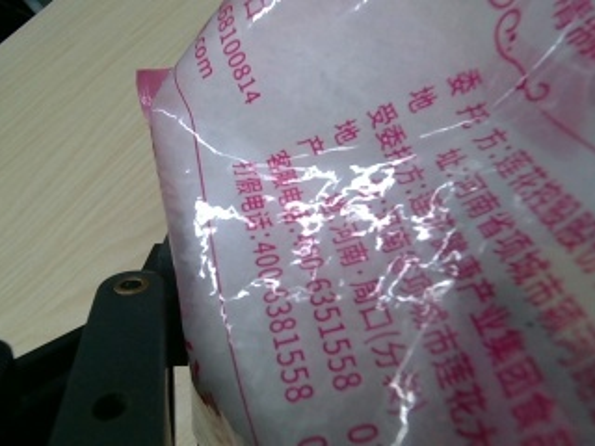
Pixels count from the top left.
What's the depth of the packet near <426, 212> in this frame? I need it in mm. Just the number.
84

How far off is the point at <224, 413> from whoever took this picture? I need it in mm. Just the number.
73

How far is the point at <157, 88> from where the picture was taken? I need it in mm. Just the number.
122

Which of the point at <508, 339> and the point at <248, 158> is at the greater distance from the camera?
point at <248, 158>

Can you tell me which is farther away, the point at <28, 277> or the point at <491, 118>?
point at <28, 277>

What is the distance between the packet near <426, 212> and the point at <157, 88>, measured point to point? I need it in mm. Just the number.
89

